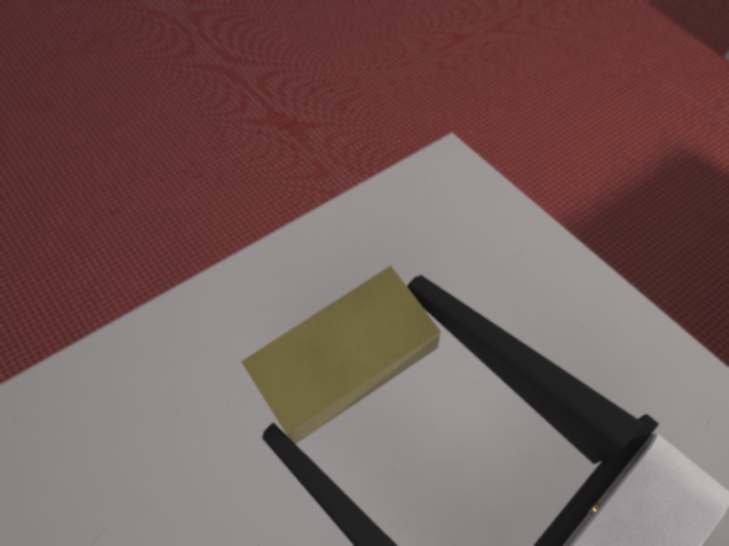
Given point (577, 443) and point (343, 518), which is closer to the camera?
point (343, 518)

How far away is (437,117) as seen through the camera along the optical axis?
183.8 centimetres

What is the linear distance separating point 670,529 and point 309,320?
146 millimetres

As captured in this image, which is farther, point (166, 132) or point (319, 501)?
point (166, 132)

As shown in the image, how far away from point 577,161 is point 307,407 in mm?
1620

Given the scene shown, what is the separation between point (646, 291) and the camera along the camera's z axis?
1.534 meters

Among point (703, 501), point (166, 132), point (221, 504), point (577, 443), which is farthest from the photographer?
point (166, 132)

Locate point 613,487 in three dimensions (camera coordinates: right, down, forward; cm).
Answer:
(8.6, 7.4, 24.7)

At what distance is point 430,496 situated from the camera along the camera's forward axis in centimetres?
39.9

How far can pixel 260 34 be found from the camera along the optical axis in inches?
79.77

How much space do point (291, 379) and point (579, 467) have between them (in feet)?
0.716

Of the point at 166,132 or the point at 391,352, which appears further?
the point at 166,132

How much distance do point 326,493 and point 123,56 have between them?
1.945 metres

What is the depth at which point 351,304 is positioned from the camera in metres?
0.281

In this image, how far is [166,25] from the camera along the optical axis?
6.695 ft

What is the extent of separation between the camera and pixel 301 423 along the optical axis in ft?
0.867

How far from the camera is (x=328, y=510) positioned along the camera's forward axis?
25.2cm

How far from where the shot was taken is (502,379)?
11.36 inches

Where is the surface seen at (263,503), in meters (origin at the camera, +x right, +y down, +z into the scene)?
(-0.056, 0.129, 0.396)

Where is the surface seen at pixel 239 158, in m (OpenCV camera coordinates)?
(-0.307, -0.280, 1.742)

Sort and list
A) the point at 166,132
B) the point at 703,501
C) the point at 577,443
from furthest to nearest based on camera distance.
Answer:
the point at 166,132 → the point at 577,443 → the point at 703,501

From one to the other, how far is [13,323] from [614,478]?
145.6 centimetres

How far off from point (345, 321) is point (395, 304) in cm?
2.1
